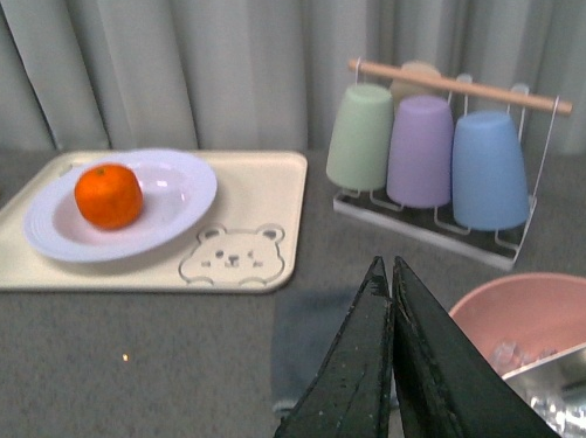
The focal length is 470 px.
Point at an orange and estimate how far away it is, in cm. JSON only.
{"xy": [109, 199], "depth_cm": 53.8}
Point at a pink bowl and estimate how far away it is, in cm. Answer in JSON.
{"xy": [538, 310], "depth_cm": 37.4}
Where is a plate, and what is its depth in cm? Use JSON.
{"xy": [177, 181], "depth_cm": 65.6}
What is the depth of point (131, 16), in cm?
61.7
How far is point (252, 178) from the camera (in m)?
0.677
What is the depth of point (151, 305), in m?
0.475
